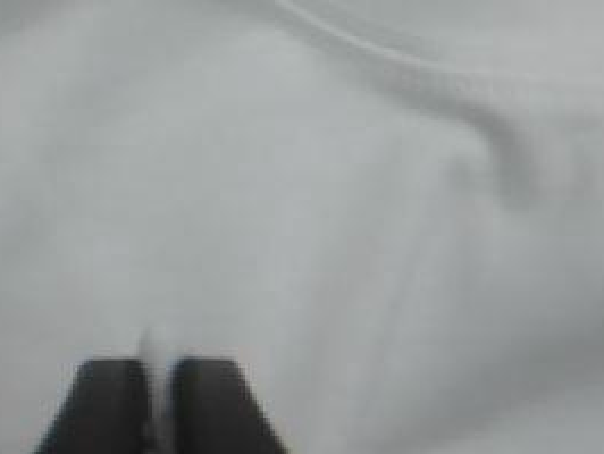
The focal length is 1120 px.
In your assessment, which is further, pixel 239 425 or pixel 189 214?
pixel 189 214

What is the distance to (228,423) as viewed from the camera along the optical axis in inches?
3.99

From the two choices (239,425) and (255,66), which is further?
(255,66)

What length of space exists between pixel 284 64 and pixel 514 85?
0.037m

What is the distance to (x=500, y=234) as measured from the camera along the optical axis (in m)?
0.180

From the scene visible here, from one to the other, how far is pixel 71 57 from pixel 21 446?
0.179ft

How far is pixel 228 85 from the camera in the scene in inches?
6.54

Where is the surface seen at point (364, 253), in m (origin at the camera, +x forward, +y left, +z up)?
(0.174, -0.009, -0.004)

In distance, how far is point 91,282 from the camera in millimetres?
158

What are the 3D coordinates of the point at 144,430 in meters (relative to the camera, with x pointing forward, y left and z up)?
(0.103, 0.014, -0.018)

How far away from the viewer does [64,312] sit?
15.6 centimetres

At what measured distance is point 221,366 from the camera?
4.58 inches

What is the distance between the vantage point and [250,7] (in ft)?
0.542

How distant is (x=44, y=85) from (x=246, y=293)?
0.042 metres

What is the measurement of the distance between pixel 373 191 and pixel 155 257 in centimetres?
3.6

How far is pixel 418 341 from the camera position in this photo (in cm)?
17.7
